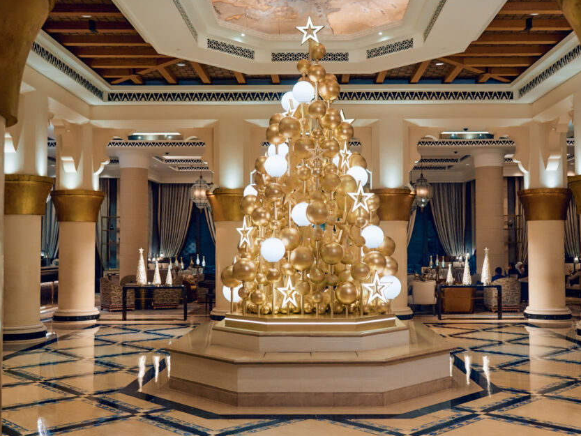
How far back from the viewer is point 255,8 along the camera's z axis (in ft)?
23.9

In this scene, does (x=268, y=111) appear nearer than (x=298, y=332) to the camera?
No

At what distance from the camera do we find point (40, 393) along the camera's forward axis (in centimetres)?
507

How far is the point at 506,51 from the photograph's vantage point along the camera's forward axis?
8.01 meters

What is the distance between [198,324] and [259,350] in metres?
5.01

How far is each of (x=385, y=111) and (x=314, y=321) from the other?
5559 millimetres

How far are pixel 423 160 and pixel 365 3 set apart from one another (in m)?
10.1

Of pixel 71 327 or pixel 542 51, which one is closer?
pixel 542 51

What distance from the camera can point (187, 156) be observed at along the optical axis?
1554 centimetres

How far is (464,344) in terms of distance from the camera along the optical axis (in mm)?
7568

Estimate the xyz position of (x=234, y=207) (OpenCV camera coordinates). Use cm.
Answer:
(-92, -17, 976)

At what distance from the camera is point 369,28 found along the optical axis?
7928 mm

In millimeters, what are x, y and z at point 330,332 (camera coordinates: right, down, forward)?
(330, 947, 4889)

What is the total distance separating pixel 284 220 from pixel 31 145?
437 cm

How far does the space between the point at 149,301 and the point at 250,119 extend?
4808 mm

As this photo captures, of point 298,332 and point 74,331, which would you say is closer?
point 298,332

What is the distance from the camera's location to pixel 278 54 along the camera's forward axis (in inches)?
337

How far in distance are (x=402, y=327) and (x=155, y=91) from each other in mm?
6441

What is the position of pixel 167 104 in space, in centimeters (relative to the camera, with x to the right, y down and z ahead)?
(-205, -188, 995)

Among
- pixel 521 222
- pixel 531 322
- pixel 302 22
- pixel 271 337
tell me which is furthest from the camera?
pixel 521 222

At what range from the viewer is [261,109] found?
9.86 meters

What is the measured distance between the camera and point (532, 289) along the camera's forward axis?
9.68 m

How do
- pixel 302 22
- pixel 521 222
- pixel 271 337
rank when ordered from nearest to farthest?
1. pixel 271 337
2. pixel 302 22
3. pixel 521 222
